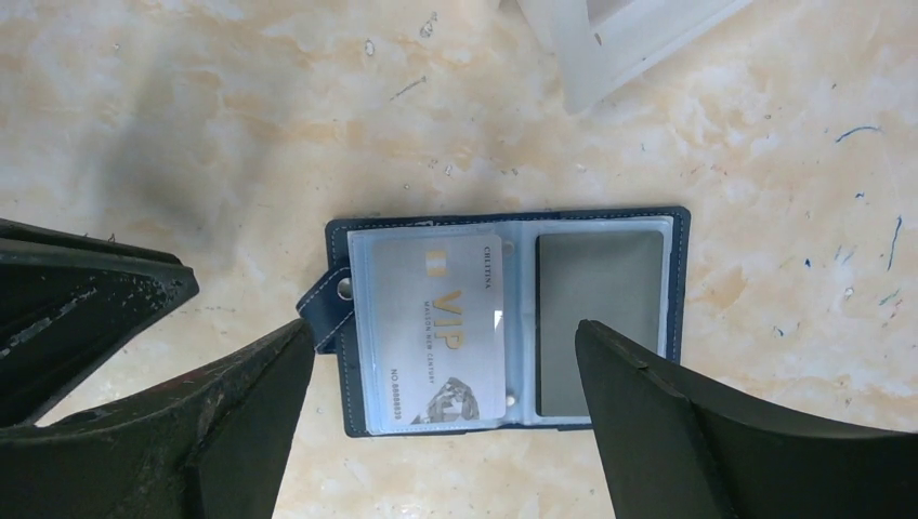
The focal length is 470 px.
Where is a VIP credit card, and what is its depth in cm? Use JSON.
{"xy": [437, 280], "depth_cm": 19.8}
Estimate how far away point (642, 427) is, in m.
0.099
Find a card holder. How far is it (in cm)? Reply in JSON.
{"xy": [476, 287], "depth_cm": 19.9}
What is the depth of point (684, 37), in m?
0.159
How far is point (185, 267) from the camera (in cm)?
17.8
